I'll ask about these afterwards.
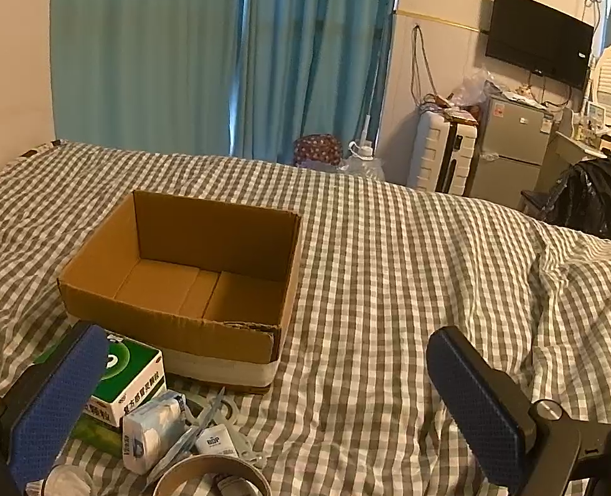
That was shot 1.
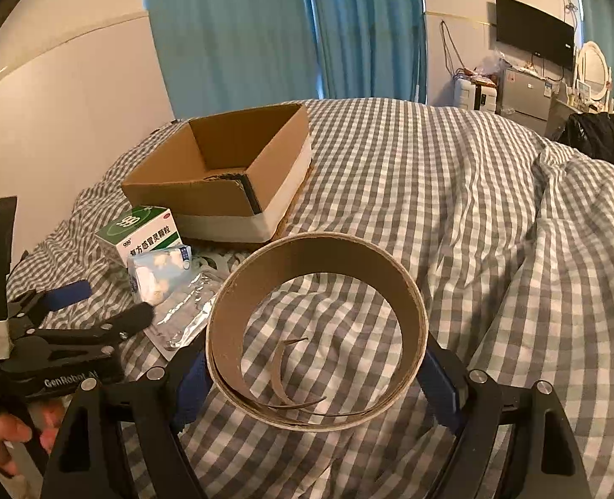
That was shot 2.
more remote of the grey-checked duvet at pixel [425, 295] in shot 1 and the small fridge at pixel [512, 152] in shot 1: small fridge
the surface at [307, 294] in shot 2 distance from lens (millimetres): 250
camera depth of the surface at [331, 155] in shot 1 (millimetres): 2356
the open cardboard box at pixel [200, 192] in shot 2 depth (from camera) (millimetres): 245
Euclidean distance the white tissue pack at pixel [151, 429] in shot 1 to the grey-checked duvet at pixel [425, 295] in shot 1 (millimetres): 387
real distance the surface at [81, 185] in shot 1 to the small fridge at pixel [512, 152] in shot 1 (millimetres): 1973
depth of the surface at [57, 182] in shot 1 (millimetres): 632
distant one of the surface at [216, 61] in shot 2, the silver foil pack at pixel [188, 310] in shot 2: surface at [216, 61] in shot 2
